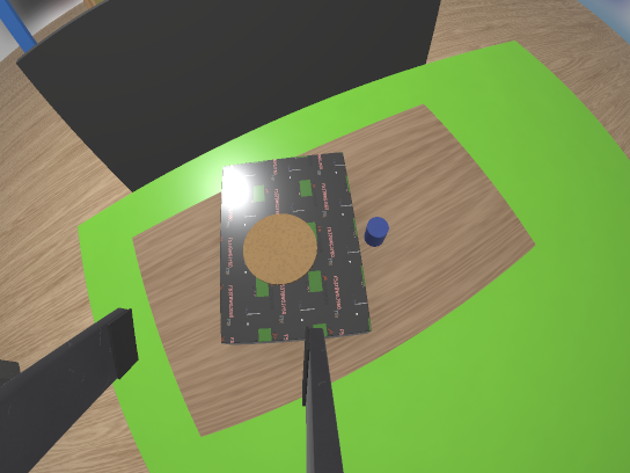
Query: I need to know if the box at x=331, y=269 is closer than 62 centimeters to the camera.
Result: yes
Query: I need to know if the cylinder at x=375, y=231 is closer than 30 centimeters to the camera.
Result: no
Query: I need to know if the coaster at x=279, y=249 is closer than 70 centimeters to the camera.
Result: yes
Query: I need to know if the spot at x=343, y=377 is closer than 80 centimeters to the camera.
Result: yes
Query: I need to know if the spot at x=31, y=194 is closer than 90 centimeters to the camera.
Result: no
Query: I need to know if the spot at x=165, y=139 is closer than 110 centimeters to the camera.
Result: yes
